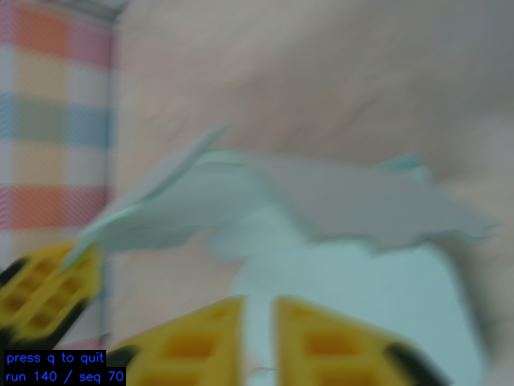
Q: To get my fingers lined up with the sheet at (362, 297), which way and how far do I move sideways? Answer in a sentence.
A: Relative to the jaws, the side-to-side position of the sheet at (362, 297) is 0.072 m right.
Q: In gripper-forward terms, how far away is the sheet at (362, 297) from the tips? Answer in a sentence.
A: Counting only the direction the gripper points, the sheet at (362, 297) is ahead of the jaw tips by 0.091 m.
